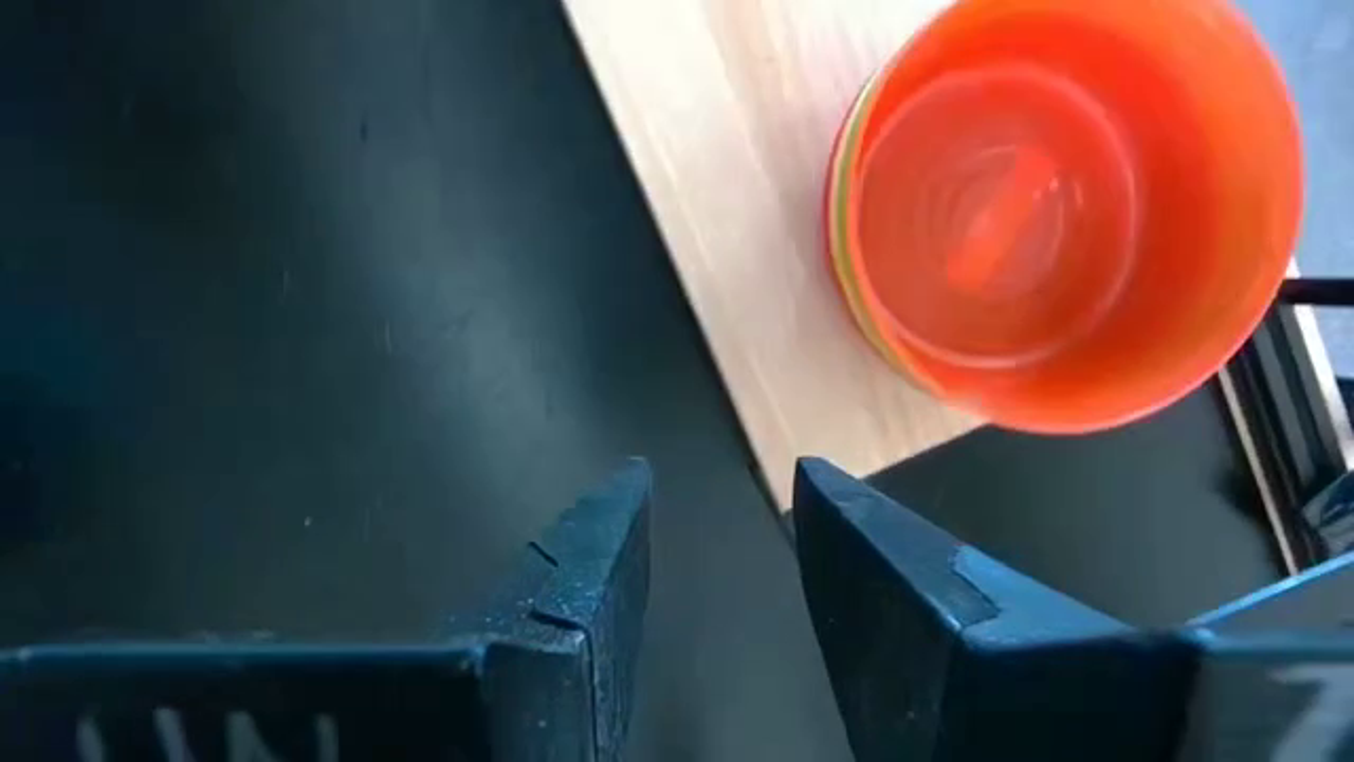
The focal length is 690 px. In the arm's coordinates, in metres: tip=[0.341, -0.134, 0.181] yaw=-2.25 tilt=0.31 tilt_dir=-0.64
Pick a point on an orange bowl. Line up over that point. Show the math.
Orange bowl: pixel (1058, 202)
Spot straight below the gripper: (704, 404)
Error right in the image ≈ 0.113 m
Error up in the image ≈ 0.072 m
Image right, in the arm's axes = (cos(yaw), sin(yaw)) = (cos(-2.25), sin(-2.25)) = (-0.628, -0.778)
Image up, in the arm's axes = (-sin(yaw), cos(yaw)) = (0.778, -0.628)
Move = error right × image right + error up × image up = 0.113 × (-0.628, -0.778) + 0.072 × (0.778, -0.628) = (-0.015, -0.133) m
Target = tip + move = (0.341, -0.134) + (-0.015, -0.133) = (0.326, -0.267) m
Distance to move = √((-0.015)² + (-0.133)²) = 0.134 m
Lined up before moving (within 0.02 m)? 0.134 ≥ 0.02, so no
